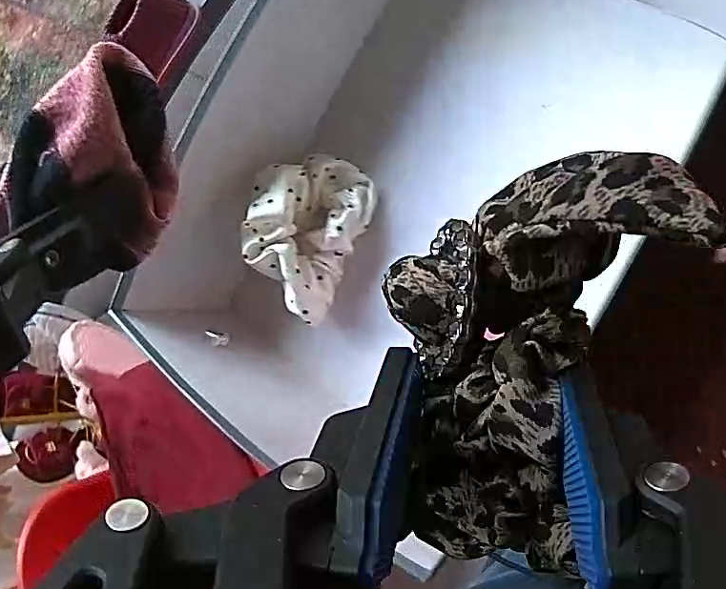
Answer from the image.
[INFO] shallower of the spot at (88, 396) and the spot at (448, 498): spot at (448, 498)
[INFO] estimated depth of the spot at (503, 177) (inches): 11.4
[INFO] the spot at (198, 379) z-depth (inches): 11.1
[INFO] depth at the spot at (50, 26) (inches): 96.5
[INFO] farther from lens, the spot at (20, 134) or the spot at (473, 153): spot at (473, 153)
